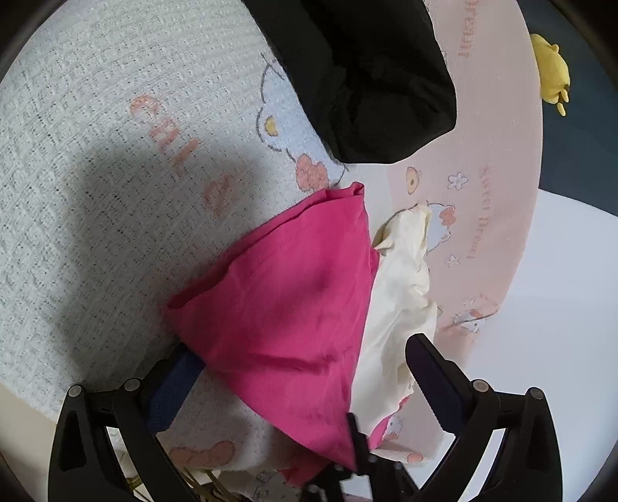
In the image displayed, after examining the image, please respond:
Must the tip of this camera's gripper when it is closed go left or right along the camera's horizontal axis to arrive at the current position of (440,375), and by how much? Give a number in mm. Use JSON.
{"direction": "right", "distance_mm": 51}

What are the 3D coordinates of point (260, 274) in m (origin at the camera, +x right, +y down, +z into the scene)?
(-0.025, 0.008, 0.129)

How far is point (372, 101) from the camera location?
14.1 centimetres

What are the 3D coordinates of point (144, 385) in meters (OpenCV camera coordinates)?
(-0.060, 0.046, 0.063)

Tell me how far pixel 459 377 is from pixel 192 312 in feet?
0.370

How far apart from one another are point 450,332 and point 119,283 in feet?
3.369

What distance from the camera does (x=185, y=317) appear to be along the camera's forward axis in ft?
0.303

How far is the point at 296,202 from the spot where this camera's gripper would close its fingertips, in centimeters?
8.1

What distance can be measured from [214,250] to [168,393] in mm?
69

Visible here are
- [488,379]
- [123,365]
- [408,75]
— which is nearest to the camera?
[123,365]

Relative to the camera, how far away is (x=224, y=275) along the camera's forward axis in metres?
0.112

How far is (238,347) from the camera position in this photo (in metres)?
0.113

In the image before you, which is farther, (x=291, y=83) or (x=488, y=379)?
(x=488, y=379)

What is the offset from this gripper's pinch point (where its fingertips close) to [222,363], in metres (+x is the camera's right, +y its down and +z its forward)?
(-0.041, 0.017, -0.026)

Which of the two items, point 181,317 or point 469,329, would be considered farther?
point 469,329

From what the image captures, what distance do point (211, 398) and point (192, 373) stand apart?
0.106 feet

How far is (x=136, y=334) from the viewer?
7.6cm

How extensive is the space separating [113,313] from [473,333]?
1073mm

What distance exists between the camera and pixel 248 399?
0.369 feet

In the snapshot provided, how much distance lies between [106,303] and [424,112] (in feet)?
0.691

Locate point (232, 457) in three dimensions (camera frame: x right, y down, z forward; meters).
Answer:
(-0.052, 0.140, 0.118)

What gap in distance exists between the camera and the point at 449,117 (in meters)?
0.126

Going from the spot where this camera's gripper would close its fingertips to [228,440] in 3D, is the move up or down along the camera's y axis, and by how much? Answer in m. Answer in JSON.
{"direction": "down", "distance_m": 0.085}

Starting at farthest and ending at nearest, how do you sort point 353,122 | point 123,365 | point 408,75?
point 353,122 → point 408,75 → point 123,365

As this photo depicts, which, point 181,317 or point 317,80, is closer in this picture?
point 181,317

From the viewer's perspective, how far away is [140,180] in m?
0.072

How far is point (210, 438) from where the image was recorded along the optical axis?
10.5 cm
